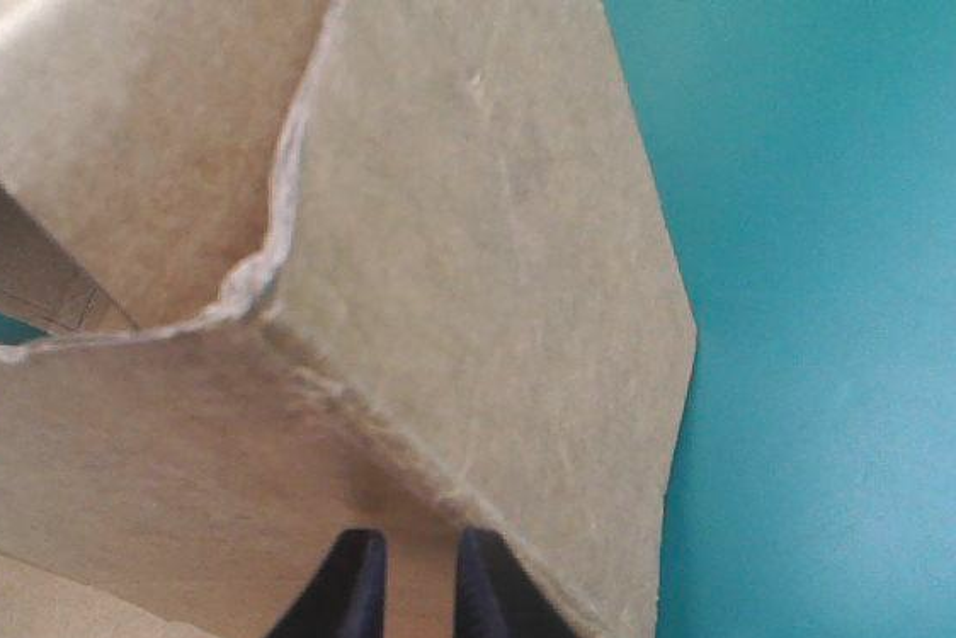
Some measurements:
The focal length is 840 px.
- shift to point the jaws at the board seen at (499, 307): Right 0.01m, up 0.04m
- axial distance tip to the board seen at (499, 307): 0.02m
